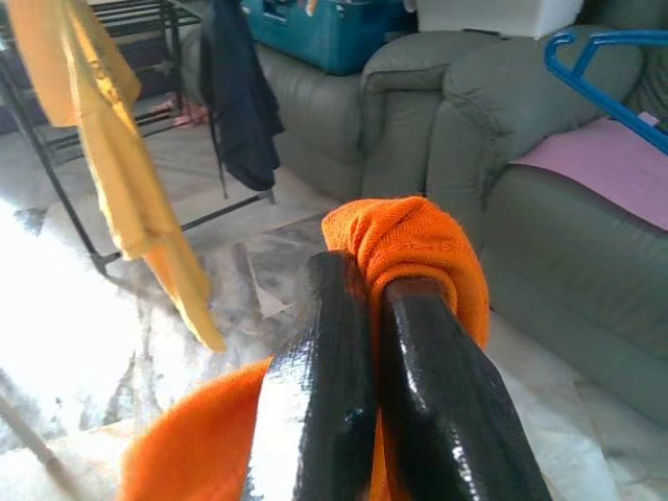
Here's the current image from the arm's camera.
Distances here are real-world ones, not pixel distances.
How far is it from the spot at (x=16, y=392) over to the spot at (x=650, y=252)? roughly 124.9 centimetres
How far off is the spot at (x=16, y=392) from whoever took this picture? roughly 90.5 centimetres
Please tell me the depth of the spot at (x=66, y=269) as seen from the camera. roughly 118.5 centimetres
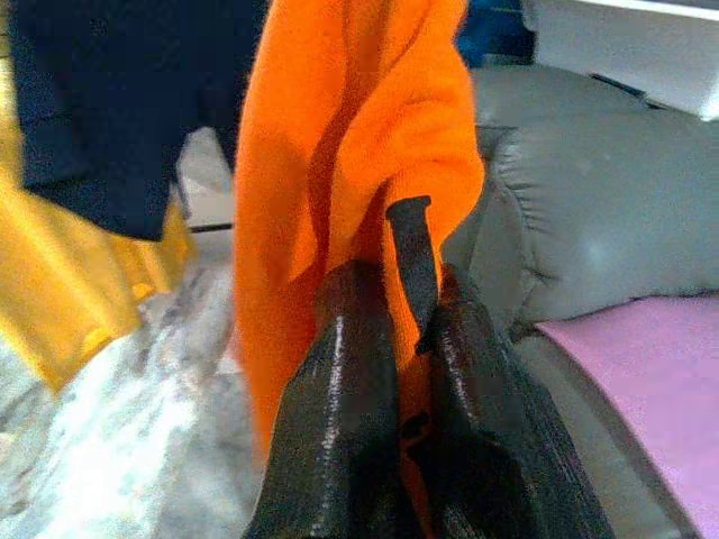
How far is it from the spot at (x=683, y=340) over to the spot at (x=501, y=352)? roughly 52.7 centimetres
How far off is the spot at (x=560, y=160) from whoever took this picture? roughly 51.1 centimetres
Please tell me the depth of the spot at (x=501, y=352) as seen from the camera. roughly 6.6 centimetres
